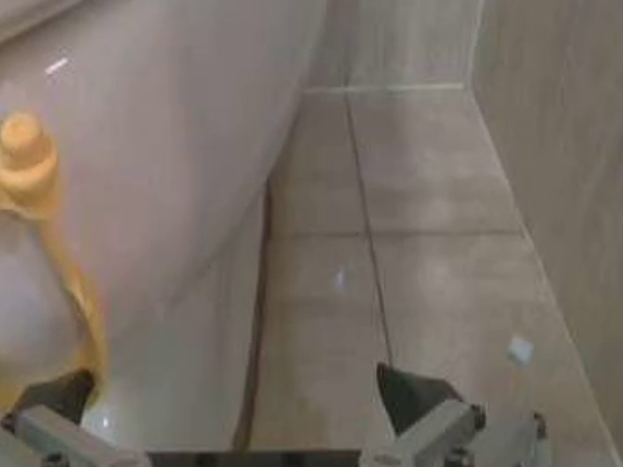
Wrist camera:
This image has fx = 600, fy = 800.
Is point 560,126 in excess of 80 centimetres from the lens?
no

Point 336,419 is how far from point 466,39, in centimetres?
approx. 44.2 centimetres

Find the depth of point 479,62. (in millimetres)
approx. 799 millimetres

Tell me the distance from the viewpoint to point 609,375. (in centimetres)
approx. 53.1 centimetres

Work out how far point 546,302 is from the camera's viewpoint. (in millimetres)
approx. 623 millimetres

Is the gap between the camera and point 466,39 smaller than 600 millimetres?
no

